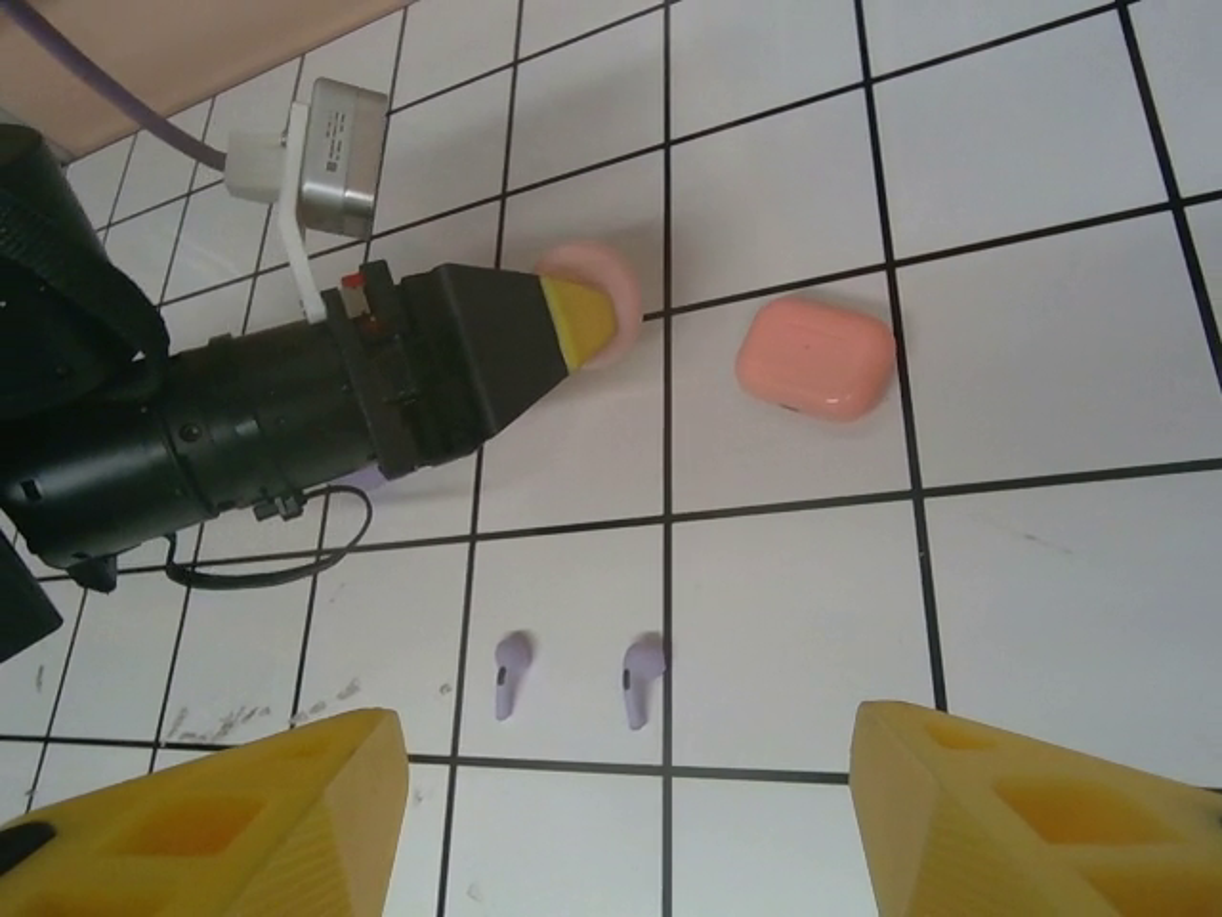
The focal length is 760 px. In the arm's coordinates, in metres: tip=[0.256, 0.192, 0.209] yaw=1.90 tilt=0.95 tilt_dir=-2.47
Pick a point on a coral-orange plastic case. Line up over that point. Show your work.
Coral-orange plastic case: at (818, 358)
Going straight down, the gripper lands at: (877, 768)
Gap right in the picture ~ 0.004 m
Gap up in the picture ~ 0.148 m
Picture right, in the arm's axes = (cos(yaw), sin(yaw)) = (cos(1.90), sin(1.90)) = (-0.323, 0.946)
Picture up, in the arm's axes = (-sin(yaw), cos(yaw)) = (-0.946, -0.323)
Move = gap right * picture right + gap up * picture up = 0.004 * (-0.323, 0.946) + 0.148 * (-0.946, -0.323) = (-0.141, -0.044) m
Target = tip + move = (0.256, 0.192) + (-0.141, -0.044) = (0.115, 0.148) m
Length of the move = sqrt((-0.141)**2 + (-0.044)**2) = 0.148 m
Already lined up (within 0.02 m)? 0.148 >= 0.02, so no
